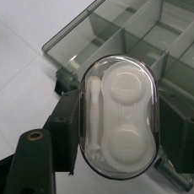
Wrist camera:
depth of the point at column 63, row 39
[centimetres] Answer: roughly 18.7 centimetres
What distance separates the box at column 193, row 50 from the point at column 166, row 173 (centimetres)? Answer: roughly 12.9 centimetres
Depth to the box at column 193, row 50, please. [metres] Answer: roughly 0.187 metres
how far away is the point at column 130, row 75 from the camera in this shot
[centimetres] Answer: roughly 8.2 centimetres
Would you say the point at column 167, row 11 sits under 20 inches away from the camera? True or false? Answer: true
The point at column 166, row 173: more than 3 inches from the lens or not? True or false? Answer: true
